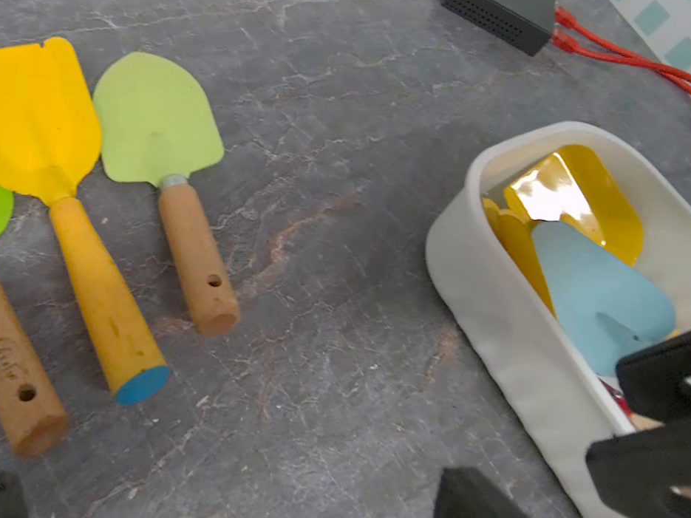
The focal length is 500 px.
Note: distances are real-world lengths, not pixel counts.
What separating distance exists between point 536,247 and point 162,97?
0.833 feet

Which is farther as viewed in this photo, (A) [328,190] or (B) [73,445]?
(A) [328,190]

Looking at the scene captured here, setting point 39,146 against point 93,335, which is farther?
point 39,146

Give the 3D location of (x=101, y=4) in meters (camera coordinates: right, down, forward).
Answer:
(-0.172, -0.169, 0.311)

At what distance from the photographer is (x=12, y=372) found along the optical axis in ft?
0.563

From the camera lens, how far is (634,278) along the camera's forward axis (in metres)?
0.366

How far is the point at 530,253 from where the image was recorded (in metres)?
0.331

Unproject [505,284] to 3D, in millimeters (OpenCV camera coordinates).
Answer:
(75, 11, 279)

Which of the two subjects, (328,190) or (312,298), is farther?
(328,190)

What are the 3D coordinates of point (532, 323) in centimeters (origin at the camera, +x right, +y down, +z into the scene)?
(8.5, 2.8, 27.5)

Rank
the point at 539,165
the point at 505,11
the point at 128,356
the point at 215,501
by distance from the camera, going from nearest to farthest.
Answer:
the point at 128,356, the point at 215,501, the point at 539,165, the point at 505,11

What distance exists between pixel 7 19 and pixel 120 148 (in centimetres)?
12.2

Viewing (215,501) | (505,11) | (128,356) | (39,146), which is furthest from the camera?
(505,11)

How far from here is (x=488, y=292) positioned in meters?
0.291

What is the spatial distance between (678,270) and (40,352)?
1.264ft

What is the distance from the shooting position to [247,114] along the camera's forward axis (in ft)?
1.078

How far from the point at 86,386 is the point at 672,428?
0.205m

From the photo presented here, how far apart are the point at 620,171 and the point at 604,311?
3.45 inches

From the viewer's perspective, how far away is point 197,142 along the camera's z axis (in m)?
0.293

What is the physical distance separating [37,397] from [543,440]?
255mm

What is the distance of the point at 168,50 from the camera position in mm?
321

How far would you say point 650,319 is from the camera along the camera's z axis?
0.364 metres

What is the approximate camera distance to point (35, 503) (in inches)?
7.27
